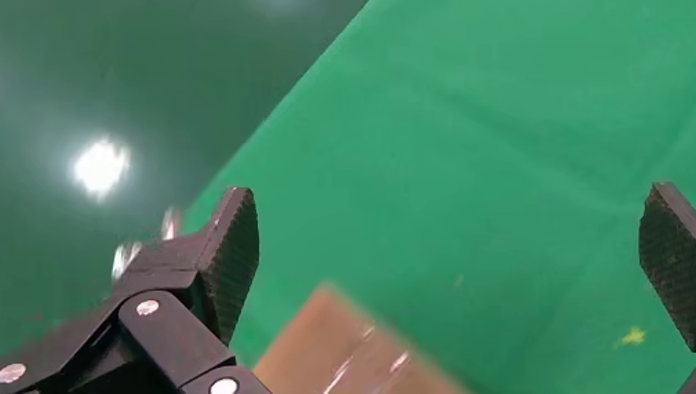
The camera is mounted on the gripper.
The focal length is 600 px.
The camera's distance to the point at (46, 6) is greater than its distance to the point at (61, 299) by 5 inches.
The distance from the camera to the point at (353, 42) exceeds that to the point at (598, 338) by 5 inches.
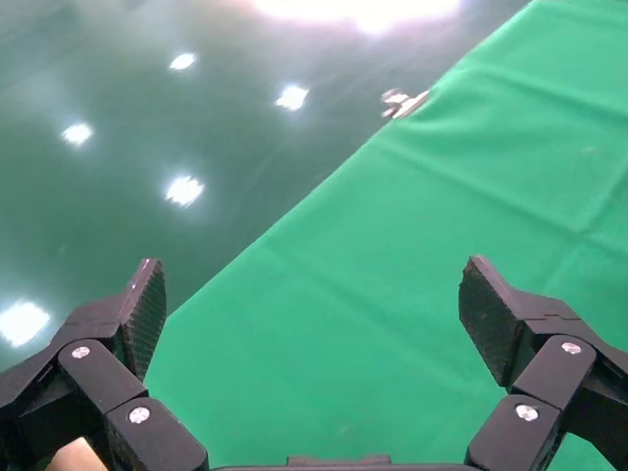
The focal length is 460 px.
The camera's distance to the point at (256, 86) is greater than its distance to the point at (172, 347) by 11 inches.
